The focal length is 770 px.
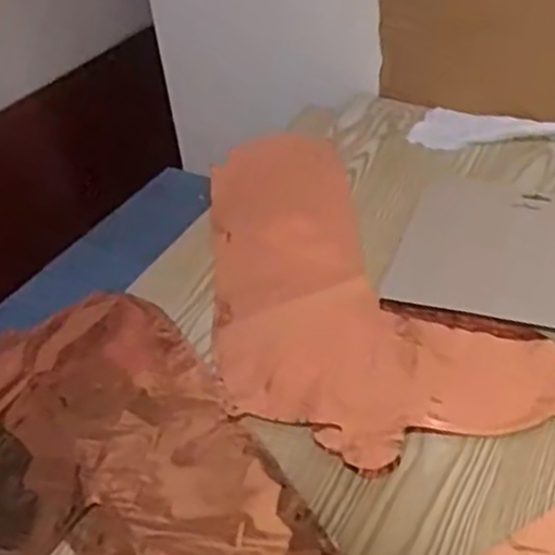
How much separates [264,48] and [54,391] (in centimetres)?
83.0

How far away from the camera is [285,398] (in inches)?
22.51

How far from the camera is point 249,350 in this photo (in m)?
0.617

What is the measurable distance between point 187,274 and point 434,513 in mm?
315

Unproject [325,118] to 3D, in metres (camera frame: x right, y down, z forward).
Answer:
(0.057, -0.186, 0.885)

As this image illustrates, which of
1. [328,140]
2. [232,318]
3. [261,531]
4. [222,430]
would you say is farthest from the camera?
[328,140]

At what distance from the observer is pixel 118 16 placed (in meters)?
1.269

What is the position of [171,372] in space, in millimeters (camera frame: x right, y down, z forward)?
(-81, 72, 605)

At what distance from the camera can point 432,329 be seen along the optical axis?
2.010 feet

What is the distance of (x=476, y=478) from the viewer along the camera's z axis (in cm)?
50.6

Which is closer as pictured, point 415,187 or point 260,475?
point 260,475

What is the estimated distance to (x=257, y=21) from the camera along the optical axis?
125.4 centimetres

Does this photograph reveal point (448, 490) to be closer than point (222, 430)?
Yes

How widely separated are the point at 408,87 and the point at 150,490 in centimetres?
58.9

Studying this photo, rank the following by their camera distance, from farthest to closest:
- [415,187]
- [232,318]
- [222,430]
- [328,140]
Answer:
[328,140], [415,187], [232,318], [222,430]

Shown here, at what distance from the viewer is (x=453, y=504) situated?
0.494m

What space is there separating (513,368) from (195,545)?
253 millimetres

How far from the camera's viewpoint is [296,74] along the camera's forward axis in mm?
1322

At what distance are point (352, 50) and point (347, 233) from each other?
28.90 inches

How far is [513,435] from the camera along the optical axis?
20.72 inches

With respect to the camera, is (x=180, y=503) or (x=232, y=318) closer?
(x=180, y=503)

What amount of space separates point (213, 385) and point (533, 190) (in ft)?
1.225

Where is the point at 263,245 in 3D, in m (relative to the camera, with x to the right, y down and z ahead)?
(-0.012, -0.031, 0.725)
